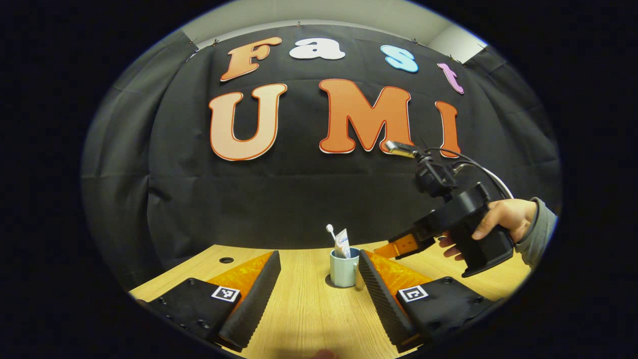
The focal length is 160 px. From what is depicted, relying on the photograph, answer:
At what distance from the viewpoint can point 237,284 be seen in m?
0.07

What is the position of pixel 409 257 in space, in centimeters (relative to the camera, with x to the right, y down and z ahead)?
(30.8, 30.0, 42.6)

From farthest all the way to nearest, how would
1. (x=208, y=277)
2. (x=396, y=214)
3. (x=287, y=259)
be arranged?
(x=396, y=214) → (x=287, y=259) → (x=208, y=277)

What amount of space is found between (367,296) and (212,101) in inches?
35.46

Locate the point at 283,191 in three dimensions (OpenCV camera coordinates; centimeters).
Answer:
(-12.0, 4.4, 52.8)

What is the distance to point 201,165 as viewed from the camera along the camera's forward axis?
505 millimetres

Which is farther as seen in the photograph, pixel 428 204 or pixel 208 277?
pixel 428 204

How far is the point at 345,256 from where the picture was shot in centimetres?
33.4

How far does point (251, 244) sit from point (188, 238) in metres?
0.30

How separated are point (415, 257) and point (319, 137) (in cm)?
57.1

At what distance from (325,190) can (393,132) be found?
13.65 inches

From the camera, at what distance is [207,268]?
0.35m

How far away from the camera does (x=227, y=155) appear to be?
501 mm

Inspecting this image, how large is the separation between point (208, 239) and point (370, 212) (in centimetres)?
67.8

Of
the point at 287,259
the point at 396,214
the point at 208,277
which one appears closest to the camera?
the point at 208,277

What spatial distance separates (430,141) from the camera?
1.787ft

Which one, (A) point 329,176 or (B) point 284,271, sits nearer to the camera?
(B) point 284,271

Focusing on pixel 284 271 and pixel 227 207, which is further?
pixel 227 207

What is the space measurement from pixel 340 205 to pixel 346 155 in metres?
0.20

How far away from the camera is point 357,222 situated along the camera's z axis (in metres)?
0.56

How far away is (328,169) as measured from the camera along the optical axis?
52.9 cm

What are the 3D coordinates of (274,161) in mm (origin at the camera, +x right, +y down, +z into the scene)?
(-146, -66, 514)

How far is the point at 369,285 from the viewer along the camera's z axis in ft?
0.30
